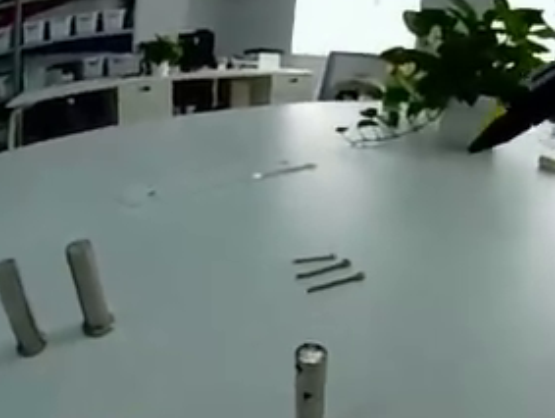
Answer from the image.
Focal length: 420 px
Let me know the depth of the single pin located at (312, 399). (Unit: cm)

around 16.7 centimeters

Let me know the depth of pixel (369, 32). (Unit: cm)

around 331.6 centimeters

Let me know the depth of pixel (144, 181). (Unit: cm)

around 57.7 centimeters

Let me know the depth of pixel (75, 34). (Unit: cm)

around 417.3 centimeters

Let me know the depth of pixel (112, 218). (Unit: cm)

around 45.6 centimeters

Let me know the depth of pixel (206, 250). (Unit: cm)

around 38.3 centimeters

